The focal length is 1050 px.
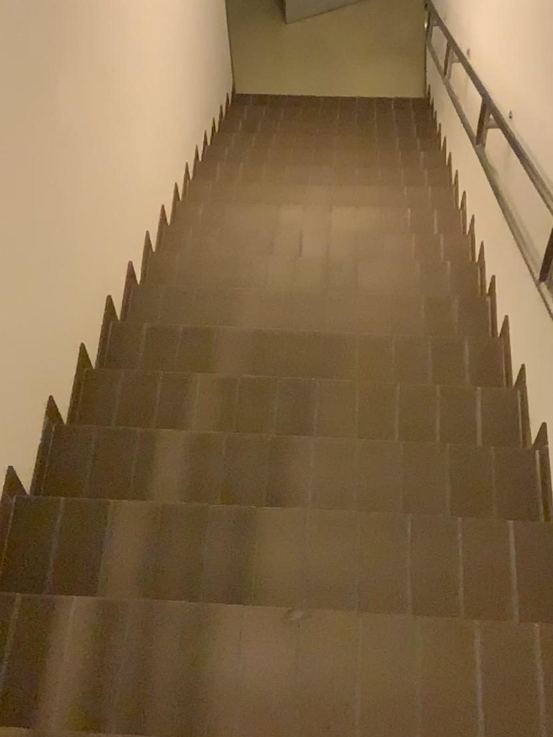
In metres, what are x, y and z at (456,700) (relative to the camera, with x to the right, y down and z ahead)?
(0.31, 0.58, 1.82)

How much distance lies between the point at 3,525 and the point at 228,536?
0.47 metres

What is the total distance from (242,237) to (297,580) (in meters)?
2.15

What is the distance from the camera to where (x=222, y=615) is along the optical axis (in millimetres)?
1915

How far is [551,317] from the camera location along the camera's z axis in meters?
2.32

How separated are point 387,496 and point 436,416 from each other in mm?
433

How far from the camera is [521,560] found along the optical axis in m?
2.17

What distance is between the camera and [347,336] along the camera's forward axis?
3215mm

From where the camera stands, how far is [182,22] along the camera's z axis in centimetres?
451

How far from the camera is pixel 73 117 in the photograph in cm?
274

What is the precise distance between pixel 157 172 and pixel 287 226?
55cm

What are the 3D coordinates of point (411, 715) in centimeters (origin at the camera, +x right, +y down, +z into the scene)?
(23, 60, 181)

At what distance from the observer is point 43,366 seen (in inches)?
100

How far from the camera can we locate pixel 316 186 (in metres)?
4.68

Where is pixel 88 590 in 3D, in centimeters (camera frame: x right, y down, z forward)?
(-37, 44, 208)

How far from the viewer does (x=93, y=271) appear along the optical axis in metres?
3.05
